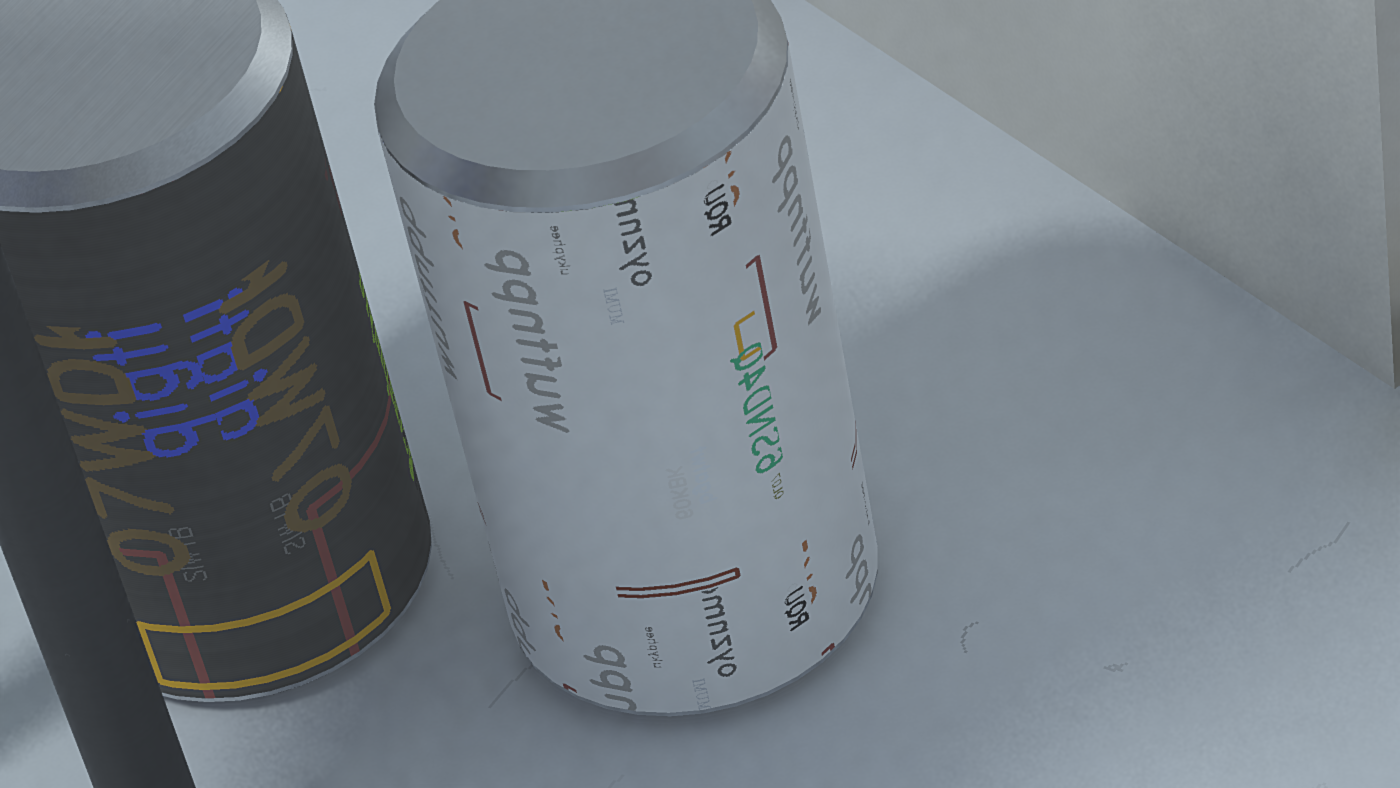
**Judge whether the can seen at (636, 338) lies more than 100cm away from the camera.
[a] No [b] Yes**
[a]

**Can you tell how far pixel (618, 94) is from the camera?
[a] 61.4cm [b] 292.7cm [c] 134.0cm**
[a]

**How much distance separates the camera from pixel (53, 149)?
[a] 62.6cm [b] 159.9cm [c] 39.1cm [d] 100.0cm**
[a]

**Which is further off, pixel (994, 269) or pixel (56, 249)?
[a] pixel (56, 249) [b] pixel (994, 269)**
[b]

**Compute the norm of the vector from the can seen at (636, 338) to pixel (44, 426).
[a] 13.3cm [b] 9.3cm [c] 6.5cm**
[b]

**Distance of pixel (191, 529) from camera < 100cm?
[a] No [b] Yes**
[b]

